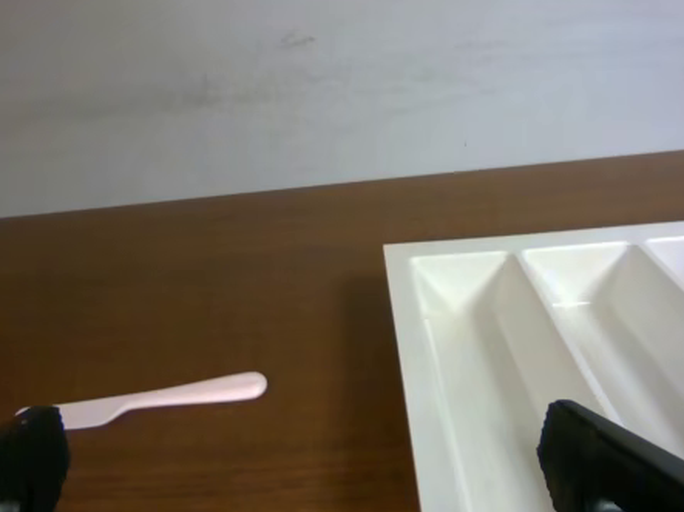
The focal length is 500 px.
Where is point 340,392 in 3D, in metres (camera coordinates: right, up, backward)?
(-0.001, -0.087, -0.321)

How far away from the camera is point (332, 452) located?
28.3 centimetres

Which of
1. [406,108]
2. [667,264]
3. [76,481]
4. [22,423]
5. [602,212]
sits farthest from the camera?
[406,108]

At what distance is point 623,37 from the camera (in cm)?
54.3

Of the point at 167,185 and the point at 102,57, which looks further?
the point at 167,185

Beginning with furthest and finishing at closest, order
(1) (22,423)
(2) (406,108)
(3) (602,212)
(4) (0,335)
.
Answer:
(2) (406,108) → (3) (602,212) → (4) (0,335) → (1) (22,423)

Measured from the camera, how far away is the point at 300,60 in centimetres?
53.6

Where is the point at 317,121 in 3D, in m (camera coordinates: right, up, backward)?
(-0.029, 0.154, -0.569)

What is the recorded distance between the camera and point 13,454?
76 millimetres

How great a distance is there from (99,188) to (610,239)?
21.35 inches

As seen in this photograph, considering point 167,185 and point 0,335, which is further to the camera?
point 167,185

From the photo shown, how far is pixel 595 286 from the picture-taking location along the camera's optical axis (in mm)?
370

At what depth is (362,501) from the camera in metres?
0.257

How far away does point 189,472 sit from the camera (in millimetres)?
277

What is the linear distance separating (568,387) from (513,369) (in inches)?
2.29

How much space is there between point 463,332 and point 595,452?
286mm

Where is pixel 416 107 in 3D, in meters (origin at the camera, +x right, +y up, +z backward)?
(0.082, 0.167, -0.568)

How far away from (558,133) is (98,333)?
1.732ft

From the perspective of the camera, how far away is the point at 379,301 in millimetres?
400

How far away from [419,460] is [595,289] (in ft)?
0.732

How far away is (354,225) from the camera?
51.1 cm

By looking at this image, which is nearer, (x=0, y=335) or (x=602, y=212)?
(x=0, y=335)

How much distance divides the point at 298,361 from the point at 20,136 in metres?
0.458
